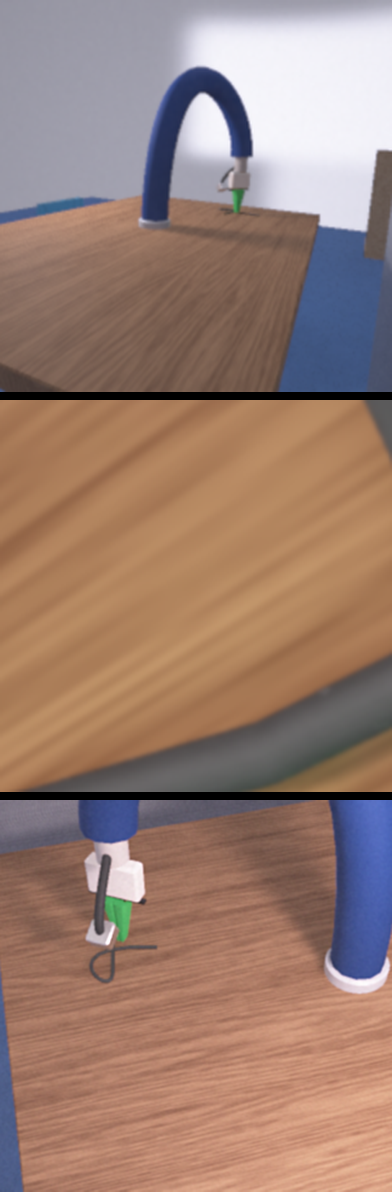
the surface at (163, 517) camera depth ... 0.08 m
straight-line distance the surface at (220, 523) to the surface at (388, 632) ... 0.02 m
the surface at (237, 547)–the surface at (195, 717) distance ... 0.02 m
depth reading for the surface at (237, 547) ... 0.08 m
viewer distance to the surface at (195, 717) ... 0.09 m
